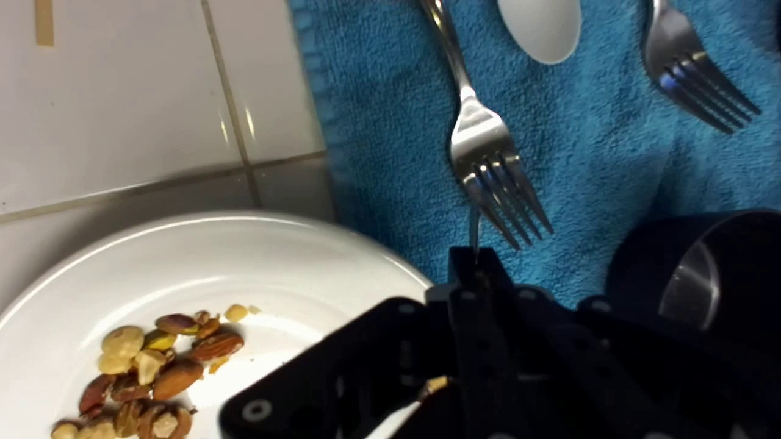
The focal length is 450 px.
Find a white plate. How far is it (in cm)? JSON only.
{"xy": [207, 261], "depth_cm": 17.0}
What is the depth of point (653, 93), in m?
0.209
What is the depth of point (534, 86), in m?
0.197
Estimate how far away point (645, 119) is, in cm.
20.7
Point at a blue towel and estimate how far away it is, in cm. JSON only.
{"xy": [630, 162], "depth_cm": 21.0}
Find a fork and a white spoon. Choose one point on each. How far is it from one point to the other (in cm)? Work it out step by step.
Fork: pixel (681, 69), depth ≈ 20.6 cm
White spoon: pixel (540, 20), depth ≈ 19.0 cm
Difference in the image plane ≈ 7.2 cm
Depth difference = 20.6 - 19.0 = 1.6 cm
Distance = sqrt(difference in the image plane^2 + depth difference^2) = sqrt(7.2^2 + 1.6^2) = 7.4 cm
